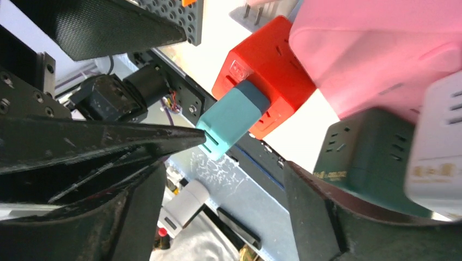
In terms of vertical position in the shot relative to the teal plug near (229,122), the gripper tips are further down.
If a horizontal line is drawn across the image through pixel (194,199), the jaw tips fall above it.
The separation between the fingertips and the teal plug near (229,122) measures 2.8 cm.
